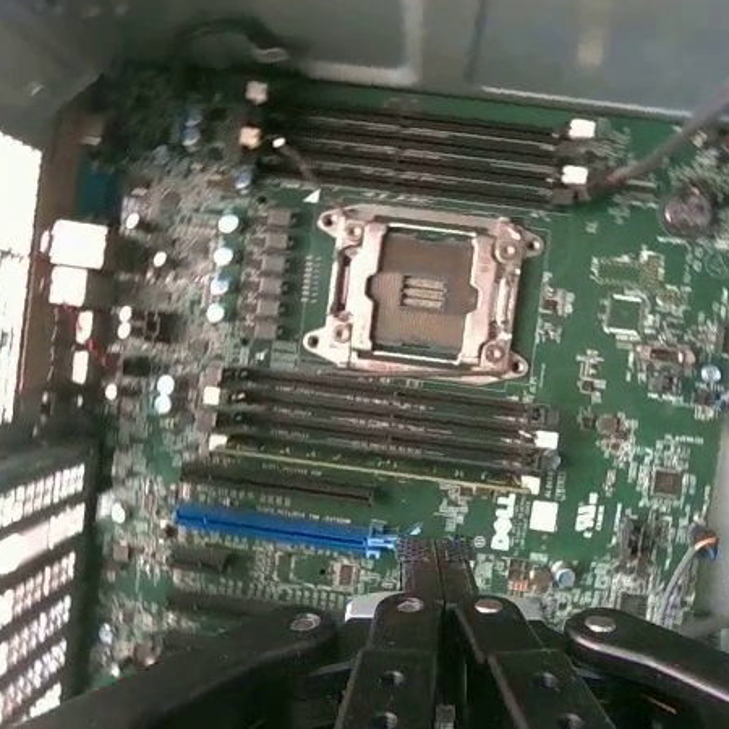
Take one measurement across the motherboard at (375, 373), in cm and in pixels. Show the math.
True size ≈ 28.9 cm
Edge pixels: (106, 373), (728, 373)
Apparent size = 728 - 106 = 622 px
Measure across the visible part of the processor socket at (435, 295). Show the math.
True size ≈ 8.4 cm
Edge pixels: (331, 283), (514, 305)
Apparent size = sqrt((514 - 331)^2 + (305 - 283)^2) = 184 px
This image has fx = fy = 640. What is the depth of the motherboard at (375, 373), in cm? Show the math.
Depth = focal length * true size / apparent size = 640 * 28.9 / 622 = 29.7 cm
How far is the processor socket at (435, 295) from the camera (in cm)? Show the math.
Depth = focal length * true size / apparent size = 640 * 8.4 / 184 = 29.2 cm
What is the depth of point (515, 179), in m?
0.29
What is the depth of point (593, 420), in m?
0.29
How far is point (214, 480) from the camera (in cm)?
29.2
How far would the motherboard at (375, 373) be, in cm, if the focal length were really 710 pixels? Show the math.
Depth = focal length * true size / apparent size = 710 * 28.9 / 622 = 33.0 cm
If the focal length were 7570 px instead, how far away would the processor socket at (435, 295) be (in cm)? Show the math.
Depth = focal length * true size / apparent size = 7570 * 8.4 / 184 = 345.6 cm
